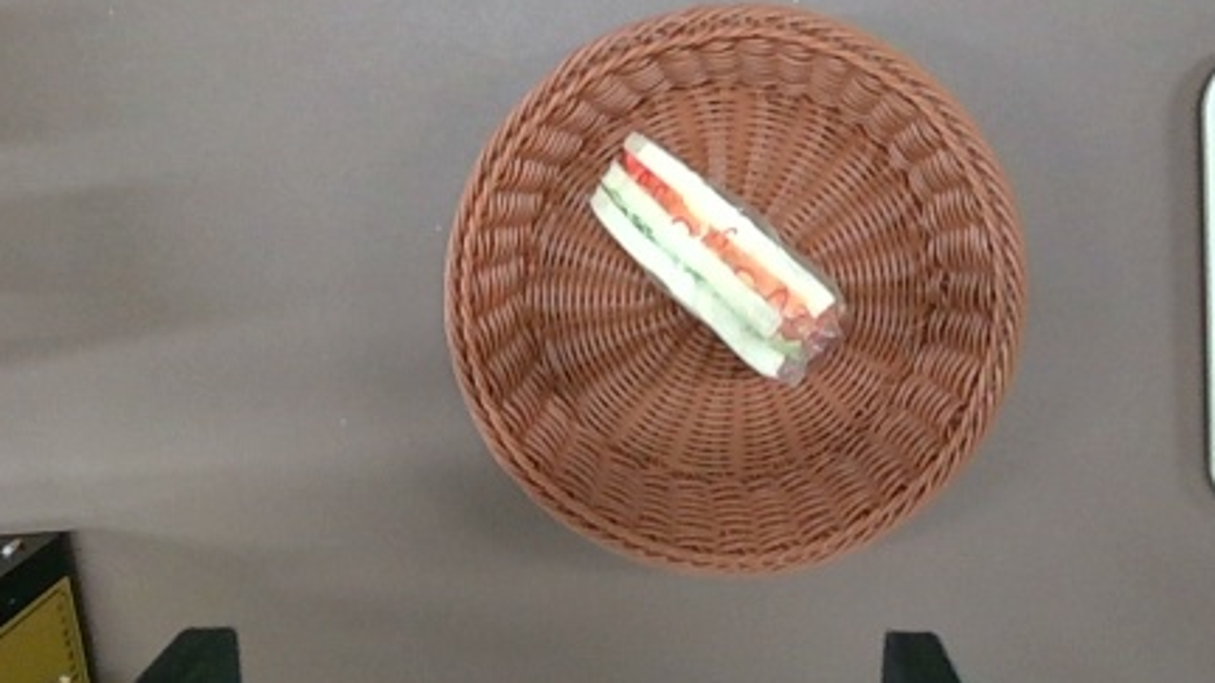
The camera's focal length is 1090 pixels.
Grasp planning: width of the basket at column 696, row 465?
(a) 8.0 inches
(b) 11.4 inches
b
